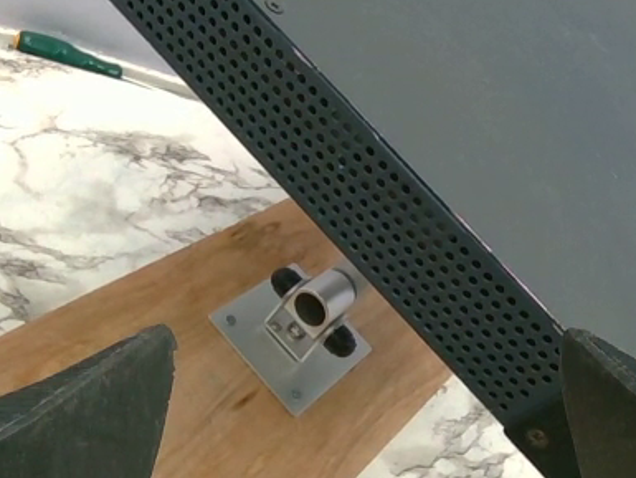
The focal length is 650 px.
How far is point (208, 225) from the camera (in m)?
0.551
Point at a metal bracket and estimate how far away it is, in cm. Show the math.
Pixel: (281, 343)
Edges: (251, 368), (350, 282)
Size in the image = √((350 - 251)² + (368 - 282)²) = 131 px
True size ≈ 9.7 cm
Distance from the camera = focal length · true size / size in the image = 650 · 9.7 / 131 = 48.1 cm
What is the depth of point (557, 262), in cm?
20.4
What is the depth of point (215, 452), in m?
0.431
